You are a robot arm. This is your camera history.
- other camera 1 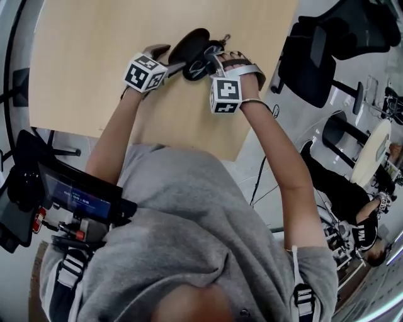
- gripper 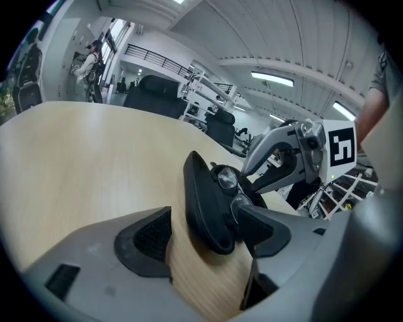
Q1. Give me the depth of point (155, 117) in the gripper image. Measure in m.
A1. 0.46

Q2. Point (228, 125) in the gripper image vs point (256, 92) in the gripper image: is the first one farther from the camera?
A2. Nope

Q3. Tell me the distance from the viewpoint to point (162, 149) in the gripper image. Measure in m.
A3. 0.24

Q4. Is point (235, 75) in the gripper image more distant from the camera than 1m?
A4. Yep

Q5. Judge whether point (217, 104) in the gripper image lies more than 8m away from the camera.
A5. Nope

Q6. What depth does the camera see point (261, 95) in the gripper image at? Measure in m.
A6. 3.07

